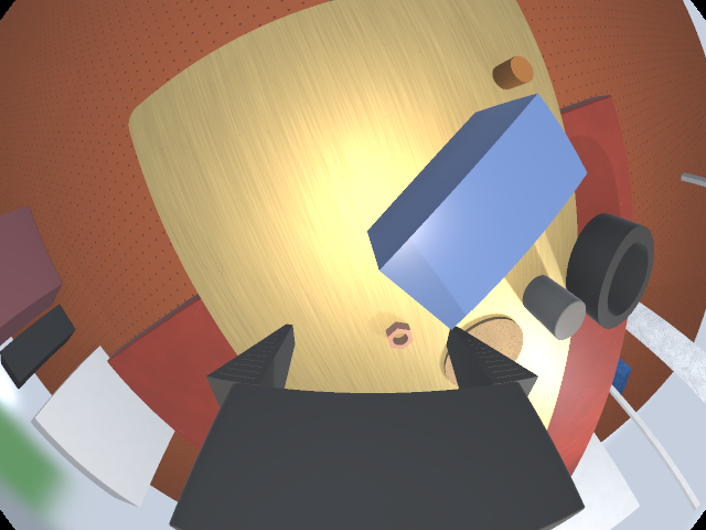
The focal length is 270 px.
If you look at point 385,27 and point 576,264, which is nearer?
point 385,27

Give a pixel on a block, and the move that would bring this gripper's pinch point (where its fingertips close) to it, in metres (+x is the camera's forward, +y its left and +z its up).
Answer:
(477, 207), offset (-0.056, -0.042, 0.070)

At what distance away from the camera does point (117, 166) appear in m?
0.783

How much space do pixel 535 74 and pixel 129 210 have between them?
52.36 inches

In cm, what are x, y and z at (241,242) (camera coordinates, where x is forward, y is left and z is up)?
(18.2, 8.2, 1.6)

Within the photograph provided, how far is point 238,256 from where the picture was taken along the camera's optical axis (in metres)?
0.186

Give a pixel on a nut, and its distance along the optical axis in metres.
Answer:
[400,340], 0.211 metres

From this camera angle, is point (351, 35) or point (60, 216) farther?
point (60, 216)

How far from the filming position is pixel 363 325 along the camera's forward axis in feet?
0.689

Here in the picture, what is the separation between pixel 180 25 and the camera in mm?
591

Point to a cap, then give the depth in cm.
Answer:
(513, 73), 11.9 cm

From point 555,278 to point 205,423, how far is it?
1.417ft

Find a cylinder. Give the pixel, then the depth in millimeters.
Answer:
[554,307], 164 millimeters

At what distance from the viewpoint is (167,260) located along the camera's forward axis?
0.947 m

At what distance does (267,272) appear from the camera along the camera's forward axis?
191 millimetres

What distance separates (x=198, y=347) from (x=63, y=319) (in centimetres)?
201.6

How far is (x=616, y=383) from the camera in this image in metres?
1.207

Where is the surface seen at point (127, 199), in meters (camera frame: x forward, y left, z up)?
(0.840, 0.975, 0.284)

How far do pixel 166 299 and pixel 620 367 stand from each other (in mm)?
2945

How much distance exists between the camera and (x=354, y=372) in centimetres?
22.9

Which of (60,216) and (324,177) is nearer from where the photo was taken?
(324,177)
